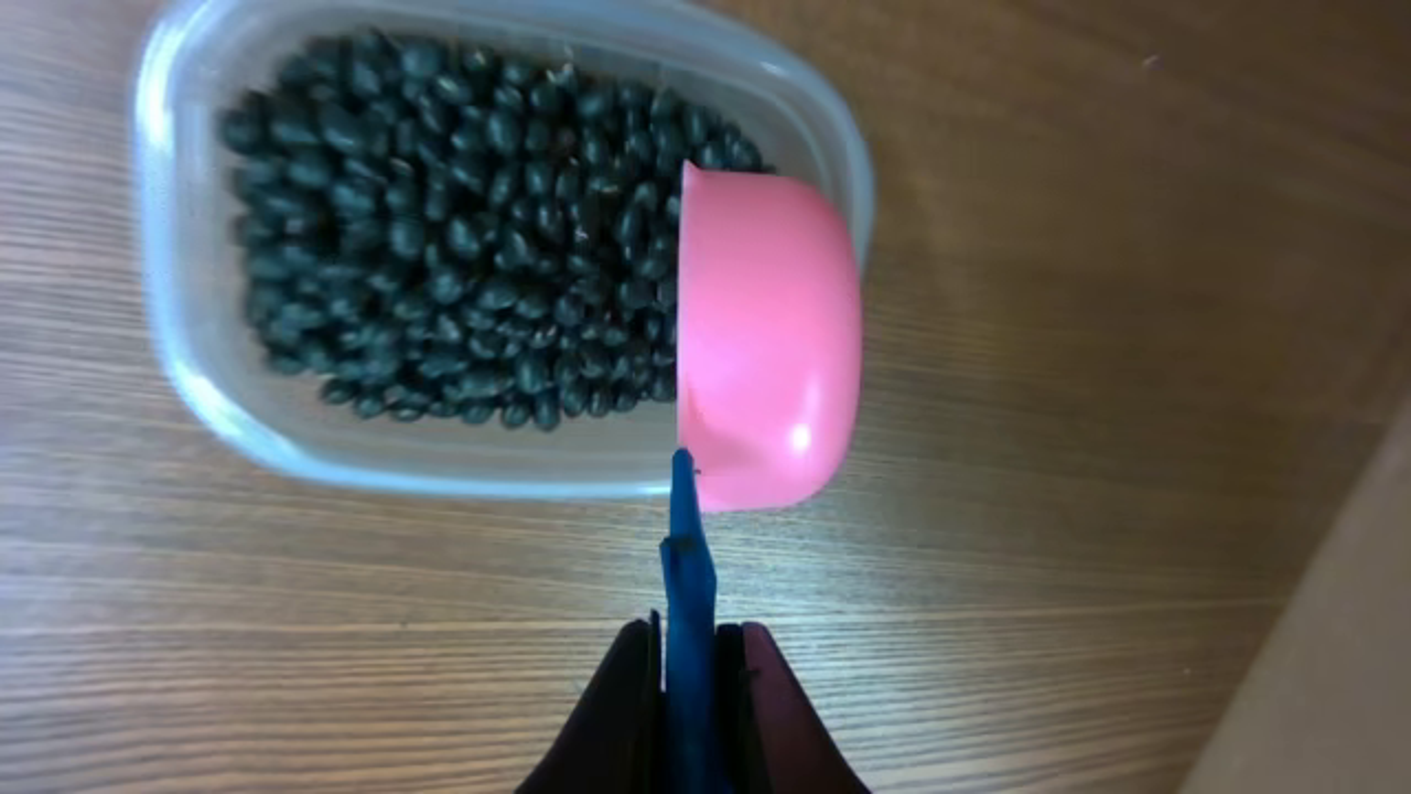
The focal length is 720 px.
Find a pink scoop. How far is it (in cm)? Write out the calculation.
Pixel: (772, 296)
Opposite edges: (769, 177), (769, 506)
Size in pixels = 506 - 177 = 329 px
True size ≈ 7.5 cm
Distance = focal length × true size / size in pixels = 720 × 7.5 / 329 = 16.4 cm
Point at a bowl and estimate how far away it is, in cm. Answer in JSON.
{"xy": [673, 45], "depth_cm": 15.7}
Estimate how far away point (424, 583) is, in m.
0.268
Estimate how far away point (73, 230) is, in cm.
19.6
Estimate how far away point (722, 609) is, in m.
0.314
